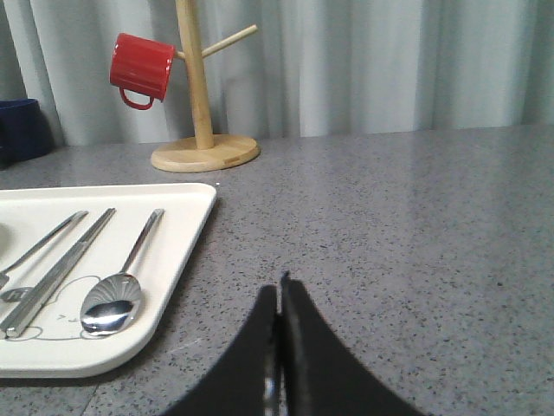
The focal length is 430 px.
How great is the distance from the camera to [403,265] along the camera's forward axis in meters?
0.31

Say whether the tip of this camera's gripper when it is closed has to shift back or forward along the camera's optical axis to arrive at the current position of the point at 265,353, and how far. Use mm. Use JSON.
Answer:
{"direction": "back", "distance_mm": 37}

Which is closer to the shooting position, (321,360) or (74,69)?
(321,360)

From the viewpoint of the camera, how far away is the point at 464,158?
525 millimetres

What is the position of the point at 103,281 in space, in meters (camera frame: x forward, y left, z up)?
(0.291, 0.116, -0.056)

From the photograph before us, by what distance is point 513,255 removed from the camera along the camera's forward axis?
1.036 feet

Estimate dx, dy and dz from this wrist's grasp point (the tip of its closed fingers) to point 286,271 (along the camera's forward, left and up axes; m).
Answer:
(0.197, -0.006, -0.022)

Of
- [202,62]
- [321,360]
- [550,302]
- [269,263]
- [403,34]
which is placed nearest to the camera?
[321,360]

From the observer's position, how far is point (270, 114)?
67.7 cm

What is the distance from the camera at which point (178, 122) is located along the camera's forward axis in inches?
27.10

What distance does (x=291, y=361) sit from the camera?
0.09 metres

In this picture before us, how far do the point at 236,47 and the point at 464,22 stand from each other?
0.32 m

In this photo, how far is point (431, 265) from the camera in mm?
310

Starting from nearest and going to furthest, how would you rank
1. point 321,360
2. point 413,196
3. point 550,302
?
point 321,360 → point 550,302 → point 413,196

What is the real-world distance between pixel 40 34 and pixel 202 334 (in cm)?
59.4

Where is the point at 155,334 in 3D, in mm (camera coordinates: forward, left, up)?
(260, 72, -83)

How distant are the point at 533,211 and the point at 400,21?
13.54 inches

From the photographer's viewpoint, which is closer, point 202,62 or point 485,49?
point 202,62

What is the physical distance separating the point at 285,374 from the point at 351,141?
21.94 inches

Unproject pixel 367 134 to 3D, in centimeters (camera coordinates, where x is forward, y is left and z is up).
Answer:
(65.8, -14.4, 9.7)

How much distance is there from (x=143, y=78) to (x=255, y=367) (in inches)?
19.60

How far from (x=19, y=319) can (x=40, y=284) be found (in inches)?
1.65

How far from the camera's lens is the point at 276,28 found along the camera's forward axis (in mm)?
627

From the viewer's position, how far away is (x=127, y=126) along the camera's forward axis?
2.303 feet

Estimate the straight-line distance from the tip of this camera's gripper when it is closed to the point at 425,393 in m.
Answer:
0.13

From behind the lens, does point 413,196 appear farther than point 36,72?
No

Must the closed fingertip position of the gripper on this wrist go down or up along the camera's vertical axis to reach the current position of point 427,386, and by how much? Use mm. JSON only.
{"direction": "down", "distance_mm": 60}
